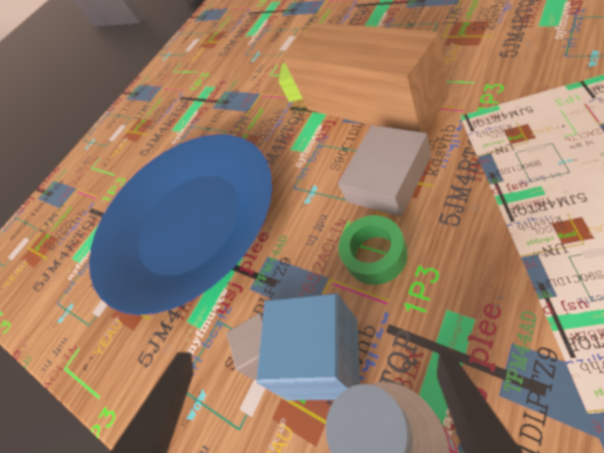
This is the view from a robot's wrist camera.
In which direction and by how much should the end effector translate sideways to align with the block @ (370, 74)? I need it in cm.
5.0 to the right

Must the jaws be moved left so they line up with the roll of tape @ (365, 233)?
No.

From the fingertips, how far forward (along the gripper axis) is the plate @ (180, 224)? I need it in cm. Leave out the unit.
29.7

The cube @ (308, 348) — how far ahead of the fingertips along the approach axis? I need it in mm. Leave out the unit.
117

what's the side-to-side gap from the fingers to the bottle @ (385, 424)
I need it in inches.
1.1 to the right

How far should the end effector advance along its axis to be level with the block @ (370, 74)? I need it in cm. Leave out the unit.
27.9

